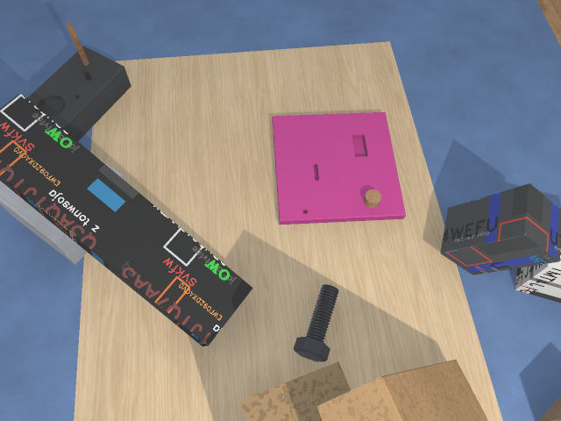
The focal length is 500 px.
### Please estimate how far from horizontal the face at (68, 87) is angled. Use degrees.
0 degrees

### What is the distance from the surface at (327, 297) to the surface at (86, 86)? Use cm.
32.0 centimetres

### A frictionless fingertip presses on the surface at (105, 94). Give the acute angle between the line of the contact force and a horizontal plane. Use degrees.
0 degrees

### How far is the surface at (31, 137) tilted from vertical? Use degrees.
70 degrees

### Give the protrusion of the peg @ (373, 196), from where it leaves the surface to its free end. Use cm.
0.9 centimetres

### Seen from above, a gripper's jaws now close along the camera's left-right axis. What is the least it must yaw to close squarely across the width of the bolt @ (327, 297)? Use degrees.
16 degrees

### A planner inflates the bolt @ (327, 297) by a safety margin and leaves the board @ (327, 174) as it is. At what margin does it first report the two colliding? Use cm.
6.6 centimetres

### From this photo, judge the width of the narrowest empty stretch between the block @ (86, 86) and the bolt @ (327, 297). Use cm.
28.8 centimetres

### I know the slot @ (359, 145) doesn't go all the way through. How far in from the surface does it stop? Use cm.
0.7 centimetres

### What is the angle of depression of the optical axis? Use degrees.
63 degrees

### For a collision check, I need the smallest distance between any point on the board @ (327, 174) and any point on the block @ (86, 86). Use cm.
16.1 centimetres

